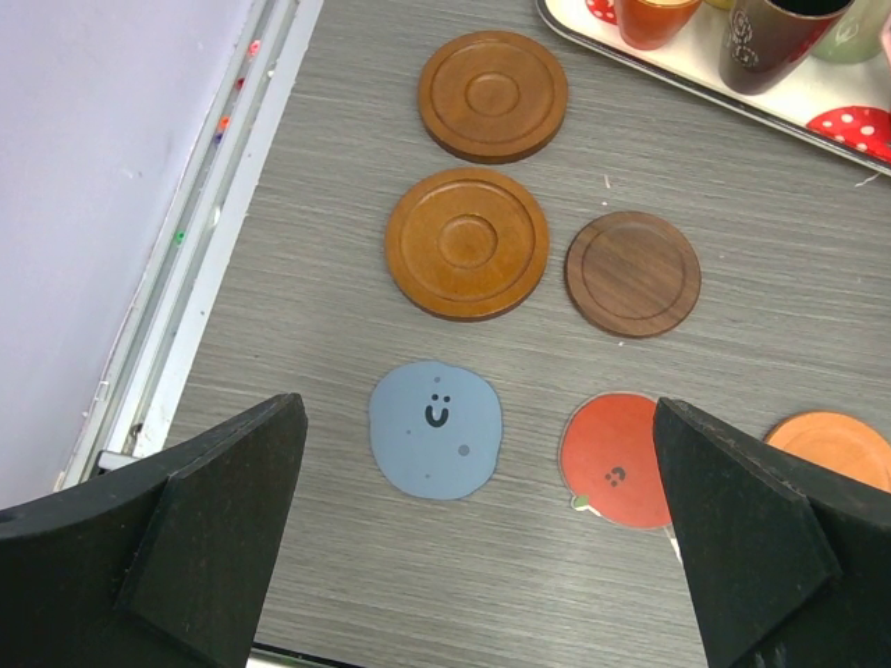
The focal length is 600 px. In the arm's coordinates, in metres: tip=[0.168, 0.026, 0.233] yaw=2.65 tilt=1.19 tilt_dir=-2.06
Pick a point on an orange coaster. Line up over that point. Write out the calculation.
Orange coaster: at (830, 439)
Where the gripper would land: (484, 484)
Error right in the picture ≈ 0.212 m
Error up in the picture ≈ 0.026 m
Picture right, in the arm's axes = (cos(yaw), sin(yaw)) = (cos(2.65), sin(2.65)) = (-0.882, 0.472)
Picture up, in the arm's axes = (-sin(yaw), cos(yaw)) = (-0.472, -0.882)
Move = error right × picture right + error up × picture up = 0.212 × (-0.882, 0.472) + 0.026 × (-0.472, -0.882) = (-0.199, 0.077) m
Goal = tip + move = (0.168, 0.026) + (-0.199, 0.077) = (-0.031, 0.103) m
Distance to move = √((-0.199)² + 0.077²) = 0.213 m
Lined up before the move (within 0.02 m)? 0.213 ≥ 0.02, so no
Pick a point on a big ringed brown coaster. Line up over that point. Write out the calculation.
Big ringed brown coaster: at (465, 228)
Where the gripper would land: (484, 484)
Error right in the picture ≈ -0.012 m
Error up in the picture ≈ 0.167 m
Picture right, in the arm's axes = (cos(yaw), sin(yaw)) = (cos(2.65), sin(2.65)) = (-0.882, 0.472)
Picture up, in the arm's axes = (-sin(yaw), cos(yaw)) = (-0.472, -0.882)
Move = error right × picture right + error up × picture up = -0.012 × (-0.882, 0.472) + 0.167 × (-0.472, -0.882) = (-0.068, -0.153) m
Goal = tip + move = (0.168, 0.026) + (-0.068, -0.153) = (0.100, -0.127) m
Distance to move = √((-0.068)² + (-0.153)²) = 0.167 m
Lined up before the move (within 0.02 m)? 0.167 ≥ 0.02, so no
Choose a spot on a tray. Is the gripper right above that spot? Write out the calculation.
Tray: at (830, 98)
Where the gripper would land: (484, 484)
Error right in the picture ≈ 0.255 m
Error up in the picture ≈ 0.275 m
Picture right, in the arm's axes = (cos(yaw), sin(yaw)) = (cos(2.65), sin(2.65)) = (-0.882, 0.472)
Picture up, in the arm's axes = (-sin(yaw), cos(yaw)) = (-0.472, -0.882)
Move = error right × picture right + error up × picture up = 0.255 × (-0.882, 0.472) + 0.275 × (-0.472, -0.882) = (-0.355, -0.122) m
Goal = tip + move = (0.168, 0.026) + (-0.355, -0.122) = (-0.187, -0.096) m
Distance to move = √((-0.355)² + (-0.122)²) = 0.375 m
Lined up (within 0.02 m)? 0.375 ≥ 0.02, so no
